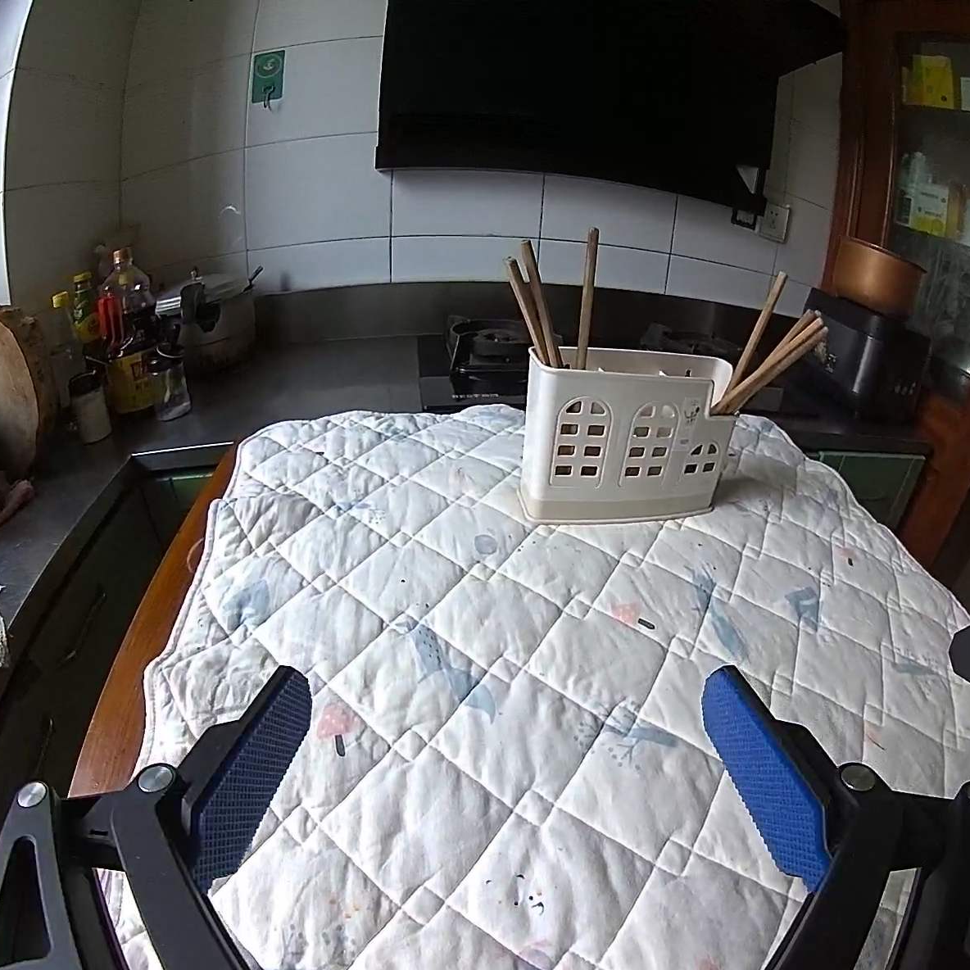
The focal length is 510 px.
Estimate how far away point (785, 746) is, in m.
0.076
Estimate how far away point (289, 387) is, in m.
0.780
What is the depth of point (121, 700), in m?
0.264
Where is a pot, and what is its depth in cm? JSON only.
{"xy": [877, 278], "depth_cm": 75.2}
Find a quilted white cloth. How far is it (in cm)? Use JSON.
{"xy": [508, 852], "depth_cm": 21.5}
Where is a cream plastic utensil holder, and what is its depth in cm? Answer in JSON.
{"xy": [622, 437], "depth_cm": 40.9}
